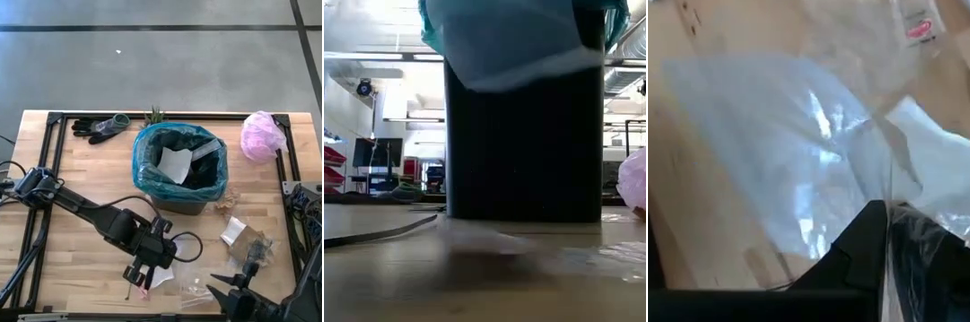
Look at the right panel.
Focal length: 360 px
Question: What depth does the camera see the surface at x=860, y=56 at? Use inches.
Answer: about 10.7 in

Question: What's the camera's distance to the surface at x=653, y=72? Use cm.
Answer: about 30.4 cm

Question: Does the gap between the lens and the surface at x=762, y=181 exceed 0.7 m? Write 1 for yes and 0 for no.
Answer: 0

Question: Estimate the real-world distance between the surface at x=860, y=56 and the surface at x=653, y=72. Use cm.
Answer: about 16.7 cm

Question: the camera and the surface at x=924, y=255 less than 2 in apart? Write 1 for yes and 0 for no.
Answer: 0

